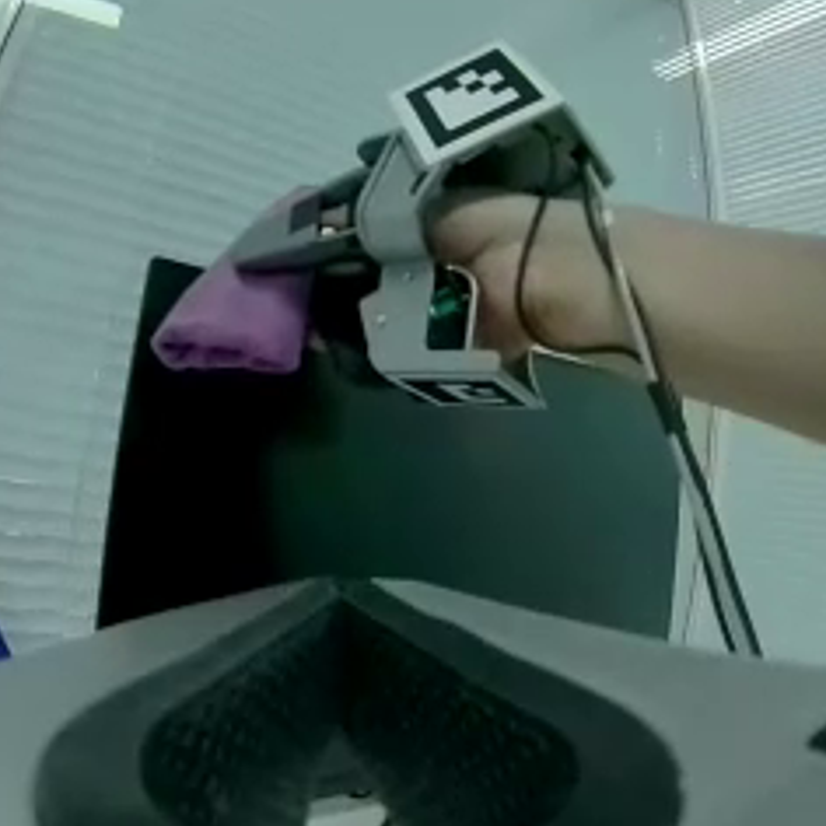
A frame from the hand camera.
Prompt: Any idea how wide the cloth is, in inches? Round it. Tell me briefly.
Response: Around 3 inches across.

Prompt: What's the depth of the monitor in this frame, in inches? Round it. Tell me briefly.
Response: Its depth is about 13 inches.

